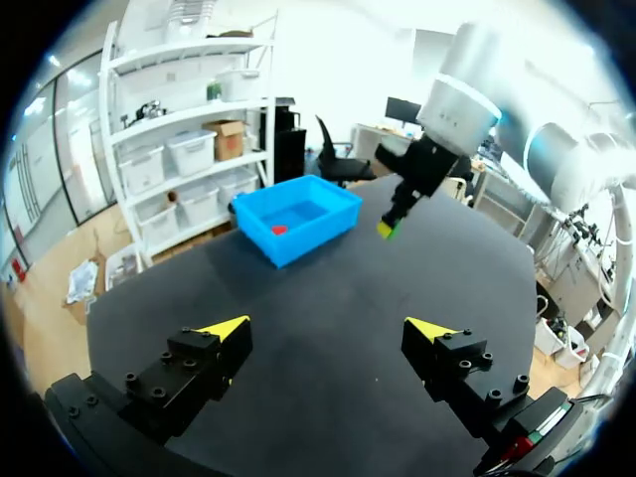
the point at (385, 254) observed depth - 0.43 meters
depth to the point at (354, 127) - 2.58 meters
Euclidean the point at (489, 204)–the point at (354, 127) - 2.18 meters
distant one of the point at (489, 204), the point at (190, 244) - the point at (489, 204)
Distance (the point at (286, 98), the point at (190, 244)) - 1.48 meters
the point at (319, 187) camera distance - 0.52 meters
depth at the point at (286, 98) - 1.54 meters
